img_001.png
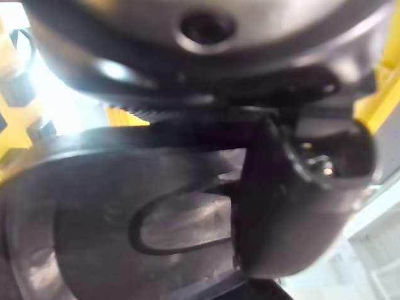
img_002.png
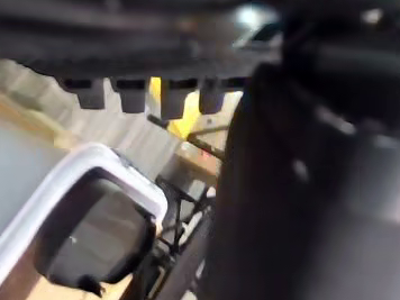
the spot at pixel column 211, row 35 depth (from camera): 53 mm.
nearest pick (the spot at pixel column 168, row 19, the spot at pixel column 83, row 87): The spot at pixel column 168, row 19.
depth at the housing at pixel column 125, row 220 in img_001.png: 78 mm.
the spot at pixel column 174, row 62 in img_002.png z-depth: 65 mm.
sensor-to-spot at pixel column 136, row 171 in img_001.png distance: 71 mm.
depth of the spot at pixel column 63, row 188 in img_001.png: 67 mm.
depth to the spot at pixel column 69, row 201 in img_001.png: 69 mm.
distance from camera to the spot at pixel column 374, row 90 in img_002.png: 49 mm.
